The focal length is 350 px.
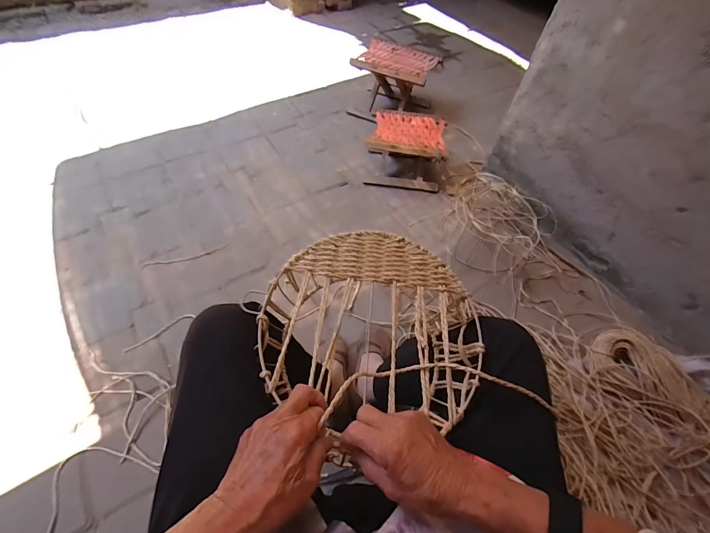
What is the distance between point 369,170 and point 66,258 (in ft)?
3.527

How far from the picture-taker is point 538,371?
468mm

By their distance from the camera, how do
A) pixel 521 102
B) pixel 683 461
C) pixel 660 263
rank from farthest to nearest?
pixel 521 102
pixel 660 263
pixel 683 461

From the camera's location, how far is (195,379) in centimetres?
39.0

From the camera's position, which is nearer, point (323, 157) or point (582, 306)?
point (582, 306)

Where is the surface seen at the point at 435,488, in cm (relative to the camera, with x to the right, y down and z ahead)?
(7.0, 19.3, 30.2)

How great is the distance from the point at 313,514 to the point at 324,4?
9.110 feet

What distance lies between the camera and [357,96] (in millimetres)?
1667

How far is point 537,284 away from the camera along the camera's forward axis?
115.6 cm

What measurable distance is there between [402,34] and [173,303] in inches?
86.46

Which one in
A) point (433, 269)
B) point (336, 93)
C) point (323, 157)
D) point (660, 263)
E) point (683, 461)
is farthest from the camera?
point (336, 93)

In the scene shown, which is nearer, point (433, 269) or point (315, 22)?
point (433, 269)

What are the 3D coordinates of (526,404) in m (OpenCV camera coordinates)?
(0.197, 0.158, 0.401)

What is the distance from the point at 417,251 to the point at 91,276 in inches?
38.95

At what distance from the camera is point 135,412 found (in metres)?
0.812

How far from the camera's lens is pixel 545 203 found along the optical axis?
1.217 metres

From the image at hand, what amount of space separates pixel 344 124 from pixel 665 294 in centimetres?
132.6

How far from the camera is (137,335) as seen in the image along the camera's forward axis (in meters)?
0.939

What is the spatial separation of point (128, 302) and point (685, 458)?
4.813 feet

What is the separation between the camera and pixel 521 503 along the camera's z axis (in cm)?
28.7

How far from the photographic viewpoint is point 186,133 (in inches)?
54.74

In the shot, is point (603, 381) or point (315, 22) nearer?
point (603, 381)

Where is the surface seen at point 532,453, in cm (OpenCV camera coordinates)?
(19.2, 20.1, 37.5)
